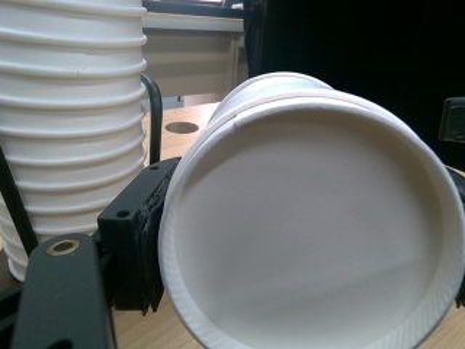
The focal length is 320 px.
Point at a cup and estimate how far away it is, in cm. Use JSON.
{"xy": [310, 218], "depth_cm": 7.2}
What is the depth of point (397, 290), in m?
0.074
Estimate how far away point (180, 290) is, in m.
0.075
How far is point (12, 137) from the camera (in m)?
0.141
